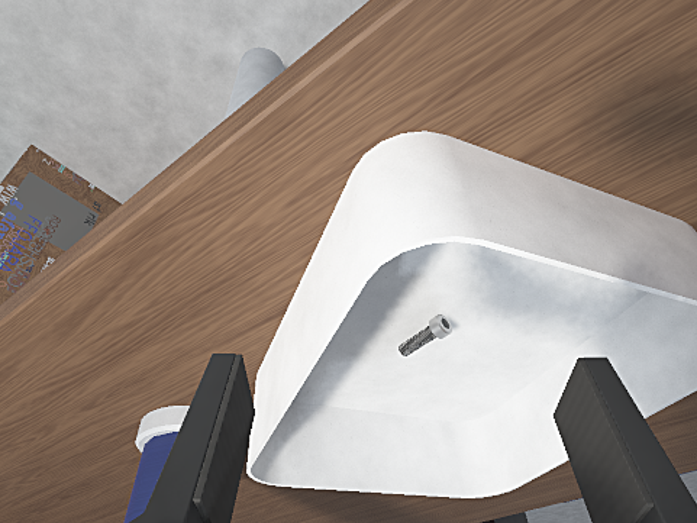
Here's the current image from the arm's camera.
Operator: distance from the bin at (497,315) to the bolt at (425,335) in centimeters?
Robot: 5.4
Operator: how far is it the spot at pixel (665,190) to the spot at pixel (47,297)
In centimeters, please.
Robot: 36.8
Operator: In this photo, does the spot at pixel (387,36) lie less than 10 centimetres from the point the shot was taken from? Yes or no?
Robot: No
